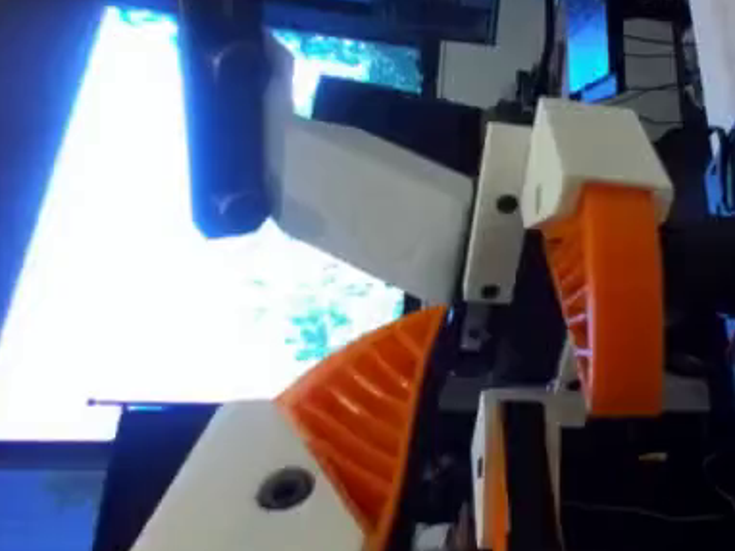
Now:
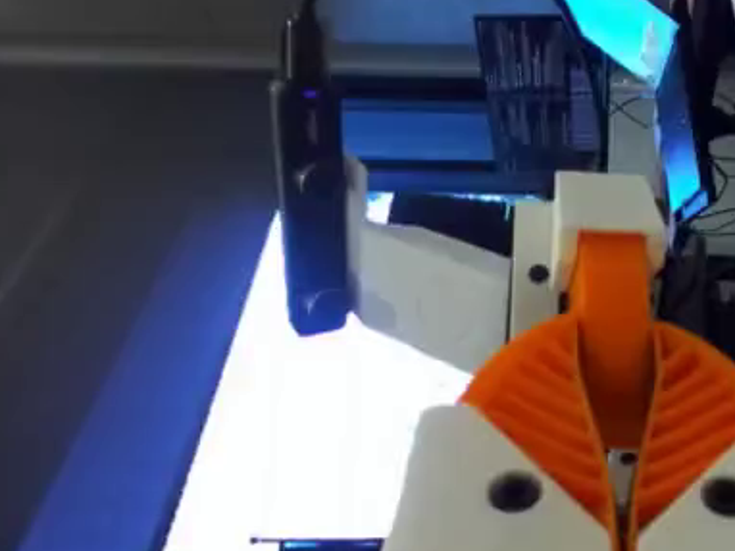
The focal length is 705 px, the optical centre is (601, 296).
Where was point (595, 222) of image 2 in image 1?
[599, 172]
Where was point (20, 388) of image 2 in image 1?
out of view
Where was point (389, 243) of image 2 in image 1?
[322, 147]
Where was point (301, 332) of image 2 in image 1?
[205, 233]
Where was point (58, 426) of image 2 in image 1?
out of view
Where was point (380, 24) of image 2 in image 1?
out of view
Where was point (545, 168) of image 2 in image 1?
[428, 22]
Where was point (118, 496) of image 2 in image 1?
out of view
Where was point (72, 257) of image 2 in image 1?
out of view
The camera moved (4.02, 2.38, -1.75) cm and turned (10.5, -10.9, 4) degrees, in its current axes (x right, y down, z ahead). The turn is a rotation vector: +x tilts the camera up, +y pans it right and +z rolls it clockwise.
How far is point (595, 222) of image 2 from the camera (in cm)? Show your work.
Match in image 1: (599, 172)
Lens distortion: small
With the camera's turn undone = (599, 172) rotated by (-10.5, 10.9, -4) degrees = (730, 297)
Parallax in x = 730 - 595 = 135 px
Pixels from centre = 730 - 601 = 129 px
Depth = (focal length × move right - pixels from centre × move ahead) / parallax = (705 × 4.02 - 129 × (-1.75)) / 135 = (2834.1 - (-225.75)) / 135 = 3059.85 / 135 = 22.7 cm
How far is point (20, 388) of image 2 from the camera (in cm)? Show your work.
Match in image 1: out of view, so can't triangulate
Depth by eye ≈ 211.8 cm
